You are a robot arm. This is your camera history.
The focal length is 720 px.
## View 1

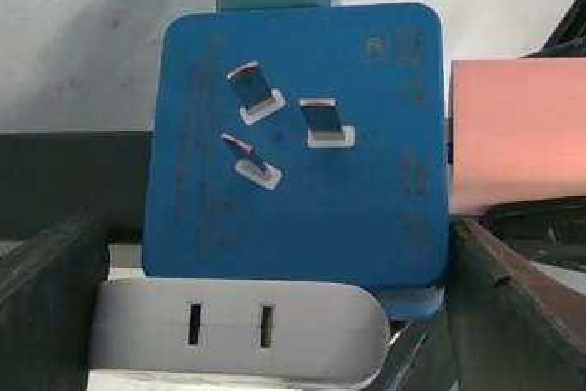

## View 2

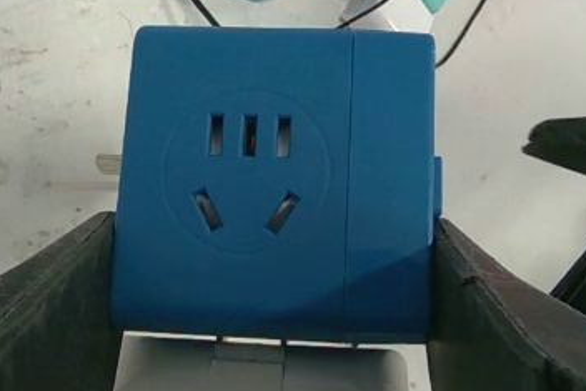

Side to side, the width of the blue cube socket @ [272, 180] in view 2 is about 6.0 cm.
